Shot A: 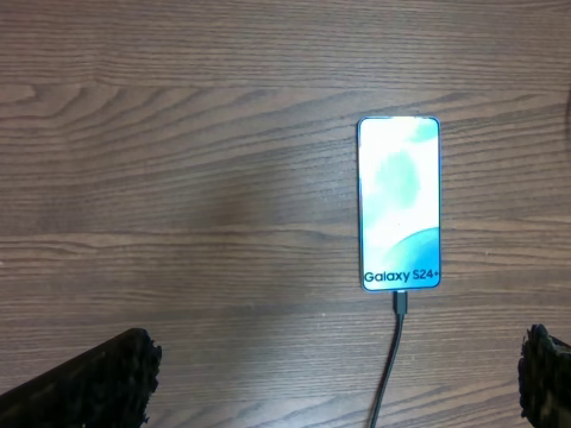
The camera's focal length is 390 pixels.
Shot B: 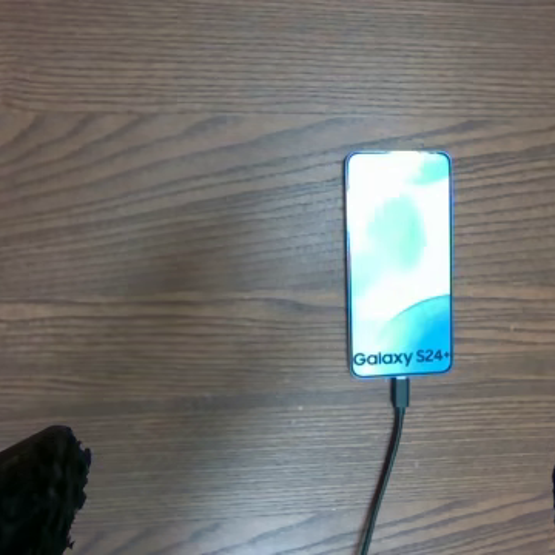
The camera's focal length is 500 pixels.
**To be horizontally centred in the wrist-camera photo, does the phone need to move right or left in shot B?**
Left

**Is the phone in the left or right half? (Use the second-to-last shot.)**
Right

